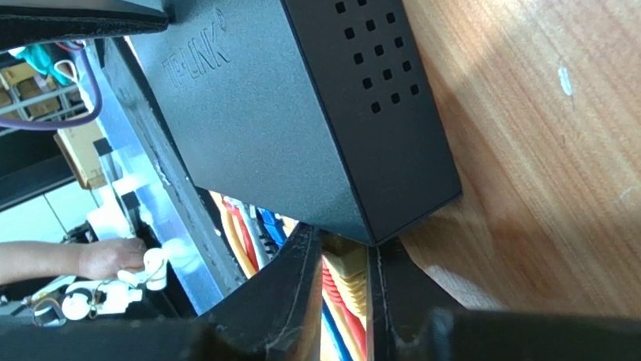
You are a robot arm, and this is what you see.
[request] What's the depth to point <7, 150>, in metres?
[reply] 4.406 metres
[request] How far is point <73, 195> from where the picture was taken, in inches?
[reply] 161.3 inches
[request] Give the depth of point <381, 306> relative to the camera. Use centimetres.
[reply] 8.3 centimetres
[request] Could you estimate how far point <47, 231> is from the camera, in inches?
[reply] 156.7 inches
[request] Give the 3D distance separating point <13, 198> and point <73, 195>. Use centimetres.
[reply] 40.6 centimetres
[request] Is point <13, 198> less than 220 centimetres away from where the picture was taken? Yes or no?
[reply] No
